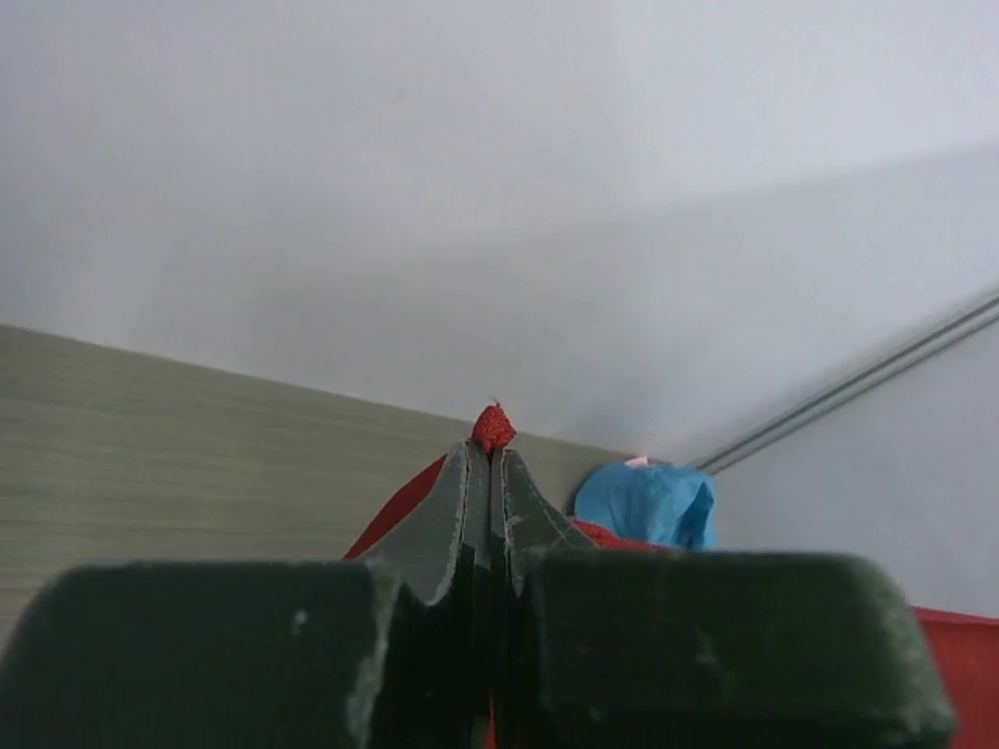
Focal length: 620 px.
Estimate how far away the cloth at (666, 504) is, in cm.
85.0
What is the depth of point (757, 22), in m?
0.449
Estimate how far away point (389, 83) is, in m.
0.442
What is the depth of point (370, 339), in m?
0.675
